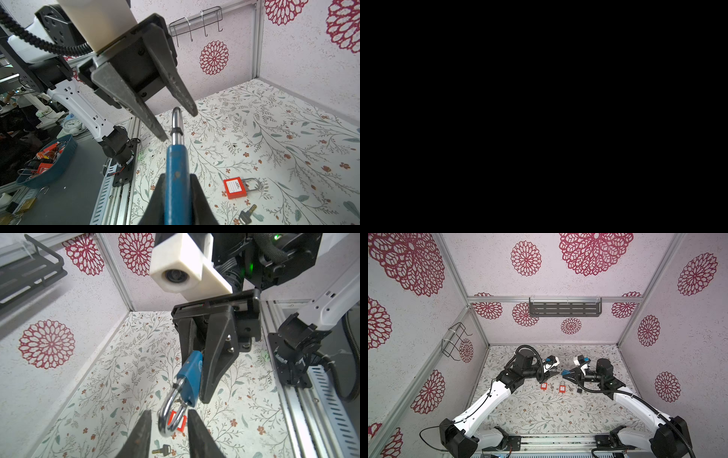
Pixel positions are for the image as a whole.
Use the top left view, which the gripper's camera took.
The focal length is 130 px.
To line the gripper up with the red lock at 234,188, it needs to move 144 mm right.
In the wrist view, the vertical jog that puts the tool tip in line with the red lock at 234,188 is 224 mm down.
